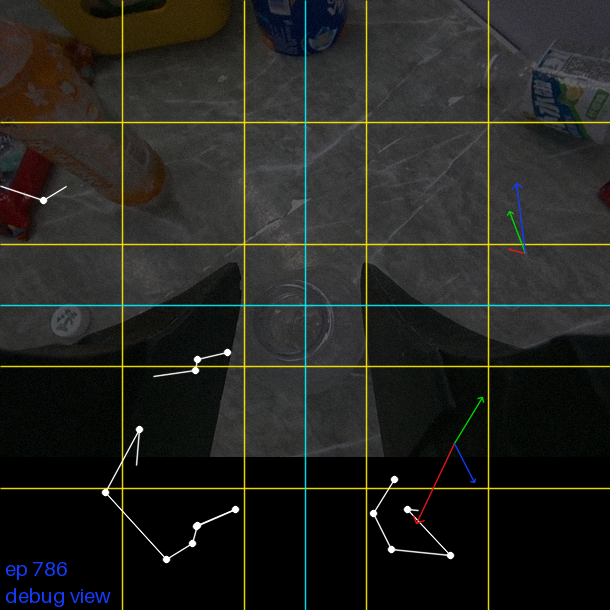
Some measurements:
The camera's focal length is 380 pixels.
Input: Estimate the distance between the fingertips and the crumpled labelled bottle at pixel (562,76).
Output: 300 mm
